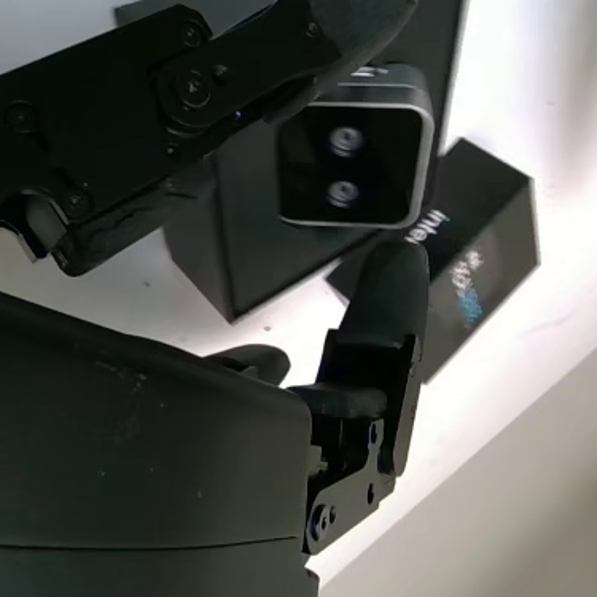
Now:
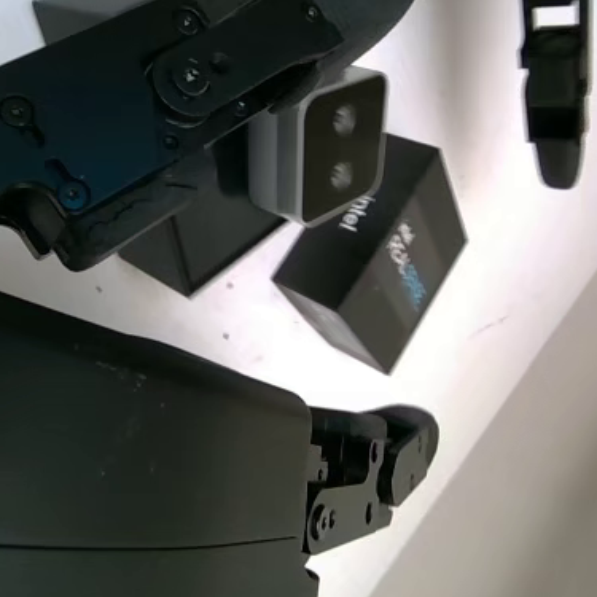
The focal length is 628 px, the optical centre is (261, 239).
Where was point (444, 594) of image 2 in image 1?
[439, 558]
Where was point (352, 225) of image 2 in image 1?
[420, 241]
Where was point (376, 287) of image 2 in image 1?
[431, 309]
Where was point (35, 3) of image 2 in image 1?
[118, 10]
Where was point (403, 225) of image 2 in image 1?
[472, 252]
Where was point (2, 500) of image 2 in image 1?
on the gripper
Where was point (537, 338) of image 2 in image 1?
[593, 340]
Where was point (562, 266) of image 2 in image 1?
out of view
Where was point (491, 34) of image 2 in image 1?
out of view
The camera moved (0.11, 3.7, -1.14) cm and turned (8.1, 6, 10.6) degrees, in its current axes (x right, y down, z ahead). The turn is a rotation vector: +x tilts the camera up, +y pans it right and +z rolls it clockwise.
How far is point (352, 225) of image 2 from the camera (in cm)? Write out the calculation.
Same point in image 1: (420, 241)
Lens distortion: small
Without the rotation = (420, 241) rotated by (-8.1, -6, -10.6) degrees = (359, 306)
Disparity in y = 306 - 225 = 81 px
Pixels from centre = 306 - 239 = 67 px
Depth = (focal length * move down - pixels from centre * move ahead) / disparity = (628 * 3.7 - 67 * (-1.14)) / 81 = (2323.6 - (-76.38)) / 81 = 2399.98 / 81 = 29.6 cm
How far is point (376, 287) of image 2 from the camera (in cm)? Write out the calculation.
Same point in image 1: (431, 309)
Lens distortion: small
Without the rotation = (431, 309) rotated by (-8.1, -6, -10.6) degrees = (383, 371)
Disparity in y = 371 - 287 = 84 px
Pixels from centre = 371 - 239 = 132 px
Depth = (focal length * move down - pixels from centre * move ahead) / disparity = (628 * 3.7 - 132 * (-1.14)) / 84 = (2323.6 - (-150.48)) / 84 = 2474.08 / 84 = 29.5 cm
